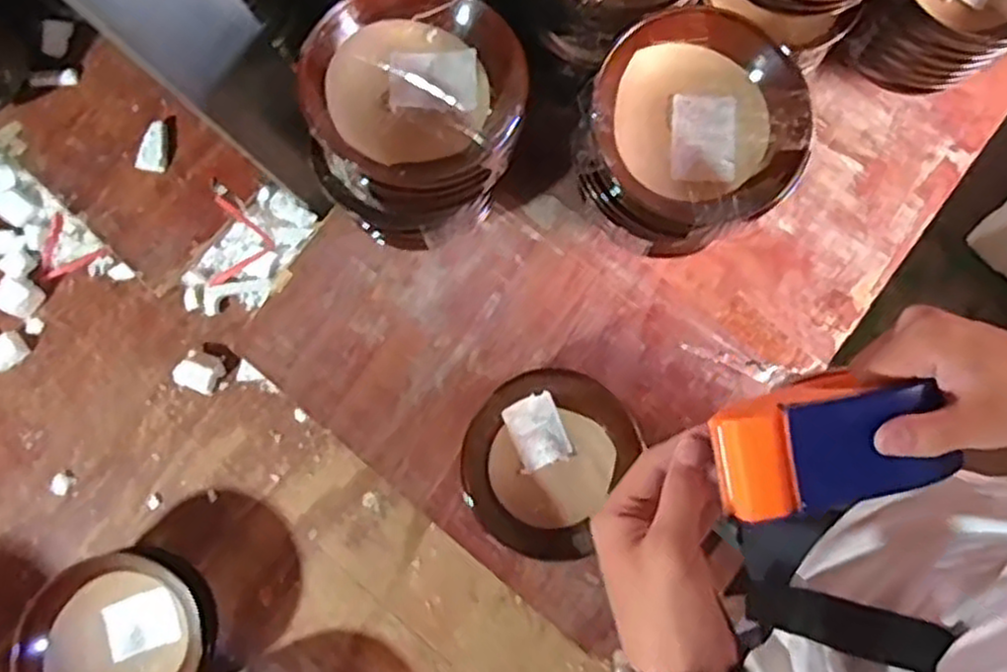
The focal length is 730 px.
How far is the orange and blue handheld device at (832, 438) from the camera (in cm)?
42.0
